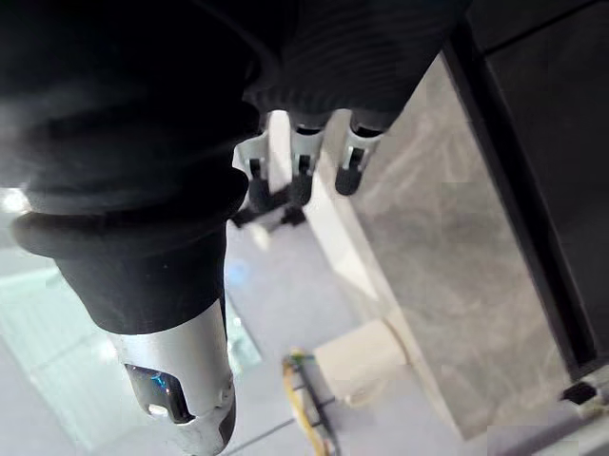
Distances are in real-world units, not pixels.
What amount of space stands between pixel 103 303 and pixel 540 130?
40.2 centimetres

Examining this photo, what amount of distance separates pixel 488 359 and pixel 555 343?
0.079 meters

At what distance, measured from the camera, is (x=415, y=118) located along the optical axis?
0.296 meters

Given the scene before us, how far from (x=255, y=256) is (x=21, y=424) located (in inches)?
34.12

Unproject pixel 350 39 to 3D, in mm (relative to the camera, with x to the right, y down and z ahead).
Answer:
(13, -47, 69)

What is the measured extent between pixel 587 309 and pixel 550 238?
97 mm

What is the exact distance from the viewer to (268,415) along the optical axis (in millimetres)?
813

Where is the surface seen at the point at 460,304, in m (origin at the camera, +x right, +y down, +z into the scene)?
(0.181, 0.076, 0.317)

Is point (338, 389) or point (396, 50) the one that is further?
point (338, 389)

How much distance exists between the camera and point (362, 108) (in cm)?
9.7

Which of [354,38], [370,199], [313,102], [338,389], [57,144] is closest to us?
[57,144]

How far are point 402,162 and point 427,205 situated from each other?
5.2 cm

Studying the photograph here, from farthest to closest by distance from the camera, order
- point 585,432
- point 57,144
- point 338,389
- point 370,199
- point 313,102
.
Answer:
point 585,432
point 338,389
point 370,199
point 313,102
point 57,144

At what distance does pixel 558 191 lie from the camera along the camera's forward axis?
1.006ft

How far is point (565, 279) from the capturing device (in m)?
0.316

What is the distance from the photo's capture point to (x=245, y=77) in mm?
61

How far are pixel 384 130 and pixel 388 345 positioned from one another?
36.4 cm

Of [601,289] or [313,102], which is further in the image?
[601,289]

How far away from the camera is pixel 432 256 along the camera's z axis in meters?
0.310

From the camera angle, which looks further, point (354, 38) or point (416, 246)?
point (416, 246)

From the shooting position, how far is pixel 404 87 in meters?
0.090

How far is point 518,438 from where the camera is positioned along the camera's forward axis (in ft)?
2.764

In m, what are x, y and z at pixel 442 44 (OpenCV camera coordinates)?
(0.039, -0.051, 0.077)
